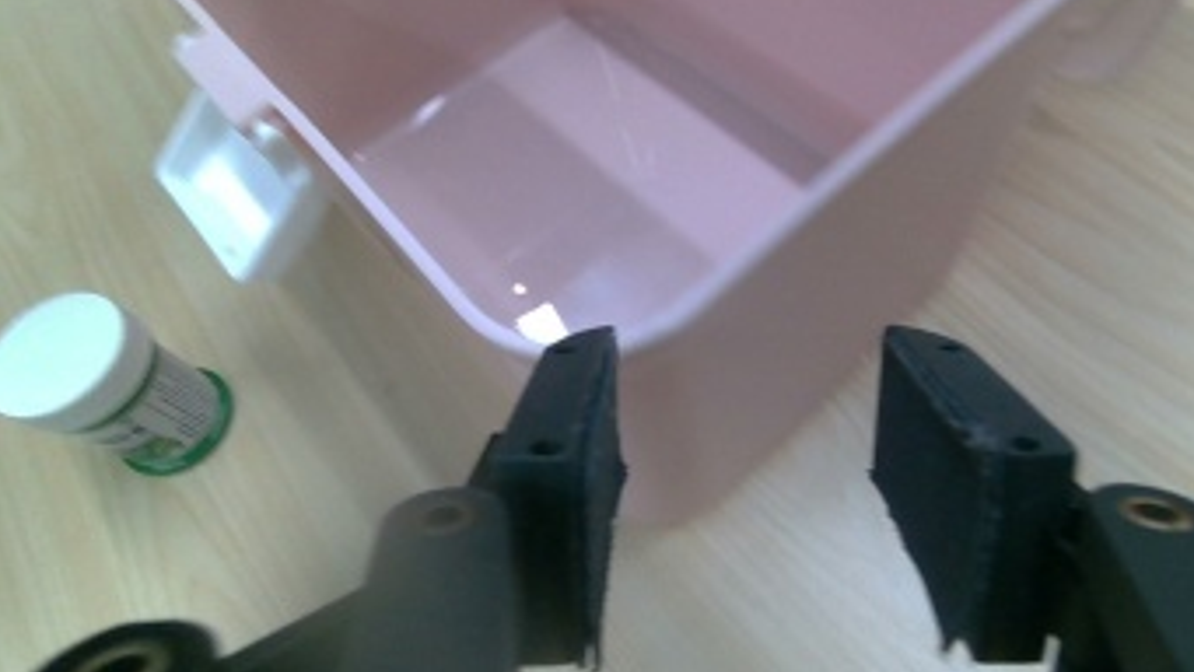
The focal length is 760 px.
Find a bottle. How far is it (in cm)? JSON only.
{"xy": [82, 376], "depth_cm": 21.3}
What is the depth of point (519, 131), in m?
0.31
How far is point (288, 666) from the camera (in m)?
0.06
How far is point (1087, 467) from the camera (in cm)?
22.7
